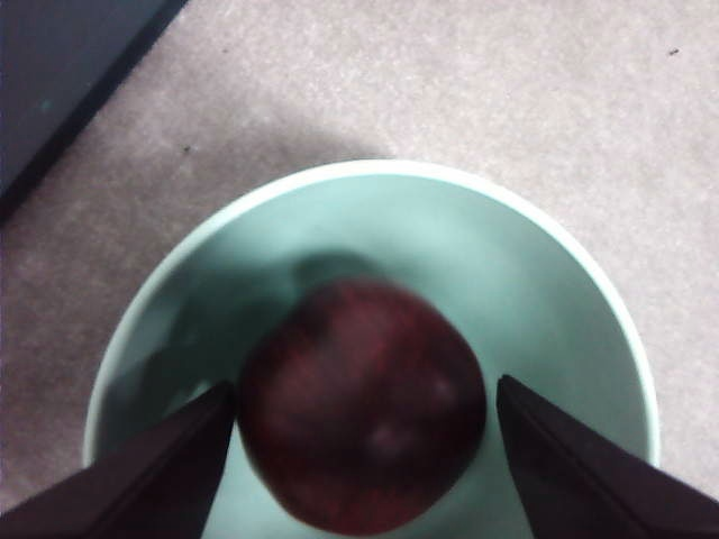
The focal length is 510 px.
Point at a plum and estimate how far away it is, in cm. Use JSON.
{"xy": [366, 410], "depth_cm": 9.8}
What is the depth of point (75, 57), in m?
0.15
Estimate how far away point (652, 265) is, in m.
0.18
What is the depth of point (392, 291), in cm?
11.4
